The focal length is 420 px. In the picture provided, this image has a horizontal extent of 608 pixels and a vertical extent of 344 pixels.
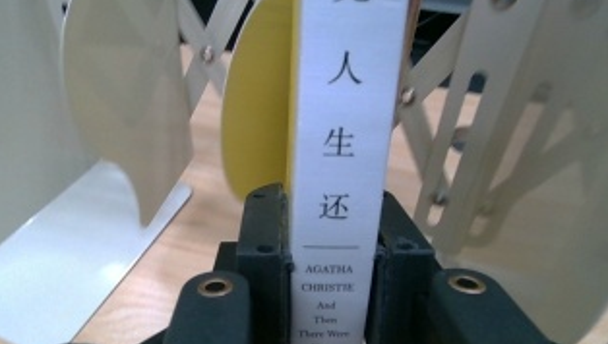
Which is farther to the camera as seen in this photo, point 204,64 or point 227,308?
point 204,64

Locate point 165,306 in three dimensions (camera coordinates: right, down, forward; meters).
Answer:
(-0.074, 0.072, 0.218)

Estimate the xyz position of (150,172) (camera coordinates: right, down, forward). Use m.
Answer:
(-0.092, 0.001, 0.247)

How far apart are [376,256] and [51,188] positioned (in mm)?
265

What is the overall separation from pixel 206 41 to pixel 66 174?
0.451 feet

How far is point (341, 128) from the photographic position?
6.7 centimetres

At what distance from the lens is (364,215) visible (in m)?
0.07

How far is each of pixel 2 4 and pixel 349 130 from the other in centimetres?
23.7

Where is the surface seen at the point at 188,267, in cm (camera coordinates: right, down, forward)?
(-6.7, 5.5, 23.8)

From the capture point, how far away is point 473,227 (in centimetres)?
23.0

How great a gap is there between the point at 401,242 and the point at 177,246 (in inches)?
7.83

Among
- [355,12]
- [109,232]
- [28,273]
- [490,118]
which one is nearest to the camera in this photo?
[355,12]

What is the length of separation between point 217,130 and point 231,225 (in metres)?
0.11

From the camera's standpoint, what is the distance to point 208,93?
1.283 feet

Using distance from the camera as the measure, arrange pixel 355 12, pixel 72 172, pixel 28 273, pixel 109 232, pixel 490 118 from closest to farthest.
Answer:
pixel 355 12
pixel 490 118
pixel 28 273
pixel 109 232
pixel 72 172

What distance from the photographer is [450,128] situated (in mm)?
209

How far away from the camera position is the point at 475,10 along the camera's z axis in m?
0.17

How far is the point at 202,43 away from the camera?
0.794 ft

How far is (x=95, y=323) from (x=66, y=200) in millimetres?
104

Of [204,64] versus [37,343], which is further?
[204,64]

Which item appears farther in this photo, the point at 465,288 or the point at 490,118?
the point at 490,118

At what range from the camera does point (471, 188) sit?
0.22 meters

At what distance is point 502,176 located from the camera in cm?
20.6
